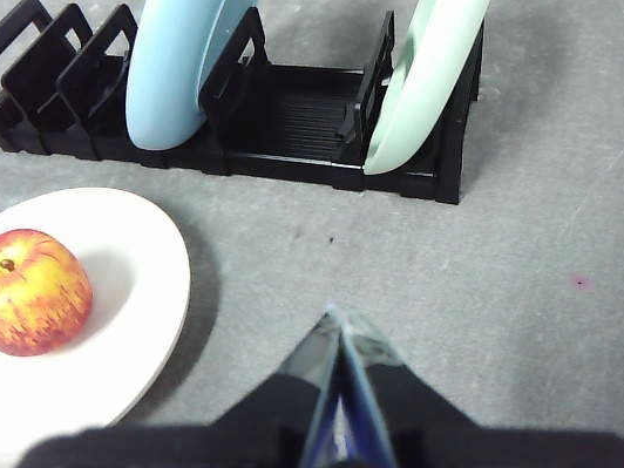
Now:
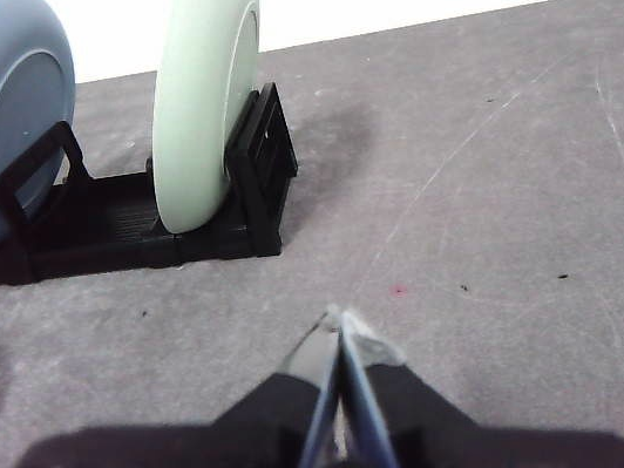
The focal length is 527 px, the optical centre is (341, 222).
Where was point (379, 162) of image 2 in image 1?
[572, 104]
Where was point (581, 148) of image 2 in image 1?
out of view
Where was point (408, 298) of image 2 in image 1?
[589, 294]
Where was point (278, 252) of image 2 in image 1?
[456, 201]
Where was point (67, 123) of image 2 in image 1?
[257, 8]
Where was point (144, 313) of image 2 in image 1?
[332, 240]
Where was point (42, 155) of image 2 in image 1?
[238, 50]
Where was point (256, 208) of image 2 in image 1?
[451, 164]
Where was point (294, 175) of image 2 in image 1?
[475, 100]
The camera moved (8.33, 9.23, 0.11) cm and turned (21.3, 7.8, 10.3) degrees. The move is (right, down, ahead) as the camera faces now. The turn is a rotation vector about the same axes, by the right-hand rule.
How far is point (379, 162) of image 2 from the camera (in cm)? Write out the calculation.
In image 1: (572, 104)
Lens distortion: small
Without the rotation = (572, 104) rotated by (-21.3, -7.8, -10.3) degrees = (480, 272)
Shift in y = 272 - 162 = 110 px
Pixels from centre = 272 - 222 = 50 px
Depth = (focal length * move down - pixels from centre * move ahead) / shift = (527 * 9.23 - 50 * 0.11) / 110 = (4864.21 - 5.5) / 110 = 4858.71 / 110 = 44.2 cm
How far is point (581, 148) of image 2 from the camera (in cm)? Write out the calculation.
In image 1: out of view, so can't triangulate
Depth: about 39.8 cm
